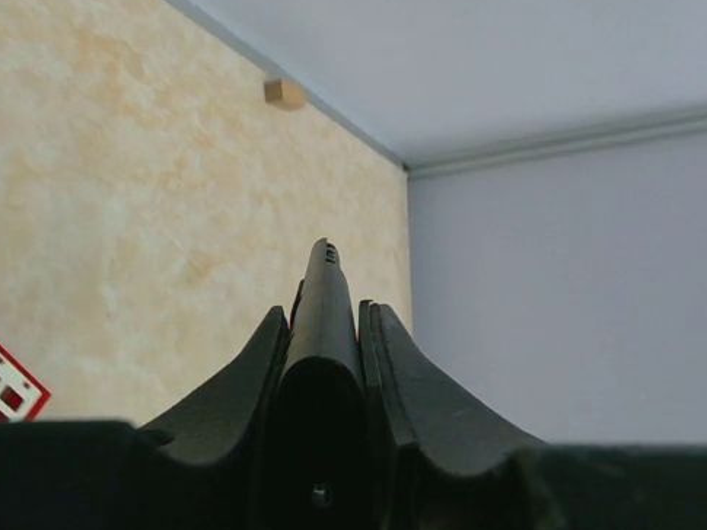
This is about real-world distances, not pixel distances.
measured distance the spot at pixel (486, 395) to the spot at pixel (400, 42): 23.6 inches.
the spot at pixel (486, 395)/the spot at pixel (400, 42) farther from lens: The spot at pixel (486, 395).
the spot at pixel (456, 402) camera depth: 3.5 inches.
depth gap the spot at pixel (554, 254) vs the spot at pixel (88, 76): 21.2 inches.
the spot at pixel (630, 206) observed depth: 39.0 inches.
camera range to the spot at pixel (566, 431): 39.1 inches.
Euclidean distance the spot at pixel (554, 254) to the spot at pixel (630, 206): 5.4 inches.
